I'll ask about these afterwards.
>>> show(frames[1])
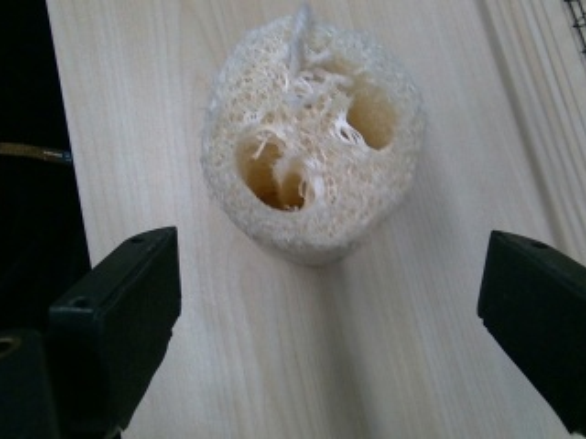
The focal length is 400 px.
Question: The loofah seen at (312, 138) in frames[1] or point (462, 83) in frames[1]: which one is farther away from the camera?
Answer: In terms of distance to the camera, between the loofah seen at (312, 138) in frames[1] and point (462, 83) in frames[1] the larger belongs to point (462, 83) in frames[1].

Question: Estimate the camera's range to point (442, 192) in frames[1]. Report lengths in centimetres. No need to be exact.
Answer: The distance from the camera to point (442, 192) in frames[1] is 18 centimetres.

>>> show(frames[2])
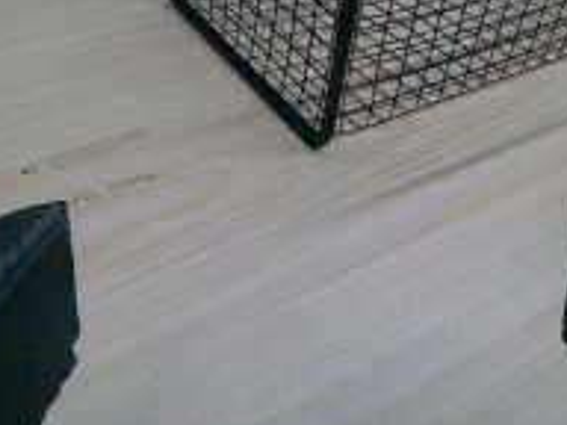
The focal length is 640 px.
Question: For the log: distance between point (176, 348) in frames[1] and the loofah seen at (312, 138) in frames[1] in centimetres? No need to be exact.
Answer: The real-world distance between point (176, 348) in frames[1] and the loofah seen at (312, 138) in frames[1] is approximately 12 centimetres.

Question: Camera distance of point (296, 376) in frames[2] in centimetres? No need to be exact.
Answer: Relative to the camera, point (296, 376) in frames[2] sits at a depth of 19 centimetres.

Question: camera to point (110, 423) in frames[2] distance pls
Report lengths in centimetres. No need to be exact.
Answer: Point (110, 423) in frames[2] appears at a camera distance of 18 centimetres.

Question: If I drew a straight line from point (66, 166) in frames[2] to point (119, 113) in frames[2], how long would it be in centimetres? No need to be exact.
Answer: The Euclidean distance from point (66, 166) in frames[2] to point (119, 113) in frames[2] measures 4 centimetres.

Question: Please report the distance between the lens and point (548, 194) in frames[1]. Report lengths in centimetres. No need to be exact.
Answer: From the lens, point (548, 194) in frames[1] is about 18 centimetres away.

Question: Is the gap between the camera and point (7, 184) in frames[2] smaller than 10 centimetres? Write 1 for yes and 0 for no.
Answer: 0

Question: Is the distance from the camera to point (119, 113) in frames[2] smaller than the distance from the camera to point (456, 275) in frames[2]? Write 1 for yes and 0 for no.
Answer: 0

